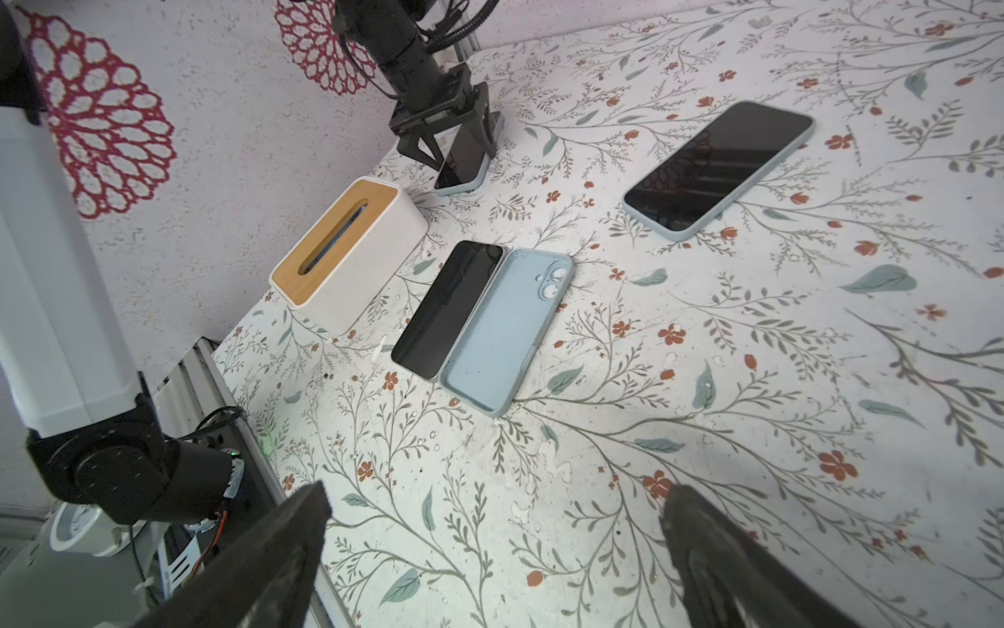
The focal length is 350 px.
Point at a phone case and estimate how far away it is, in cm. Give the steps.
Pixel: (493, 351)
Edges: (468, 402), (542, 251)
Span in the image = √((542 - 468)² + (402 - 251)²) = 168 px
True span ≈ 15.4 cm
Distance = focal length · true span / span in the image = 350 · 15.4 / 168 = 32.1 cm
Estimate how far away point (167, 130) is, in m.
0.49
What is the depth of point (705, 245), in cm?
28.2
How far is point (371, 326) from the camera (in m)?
0.41
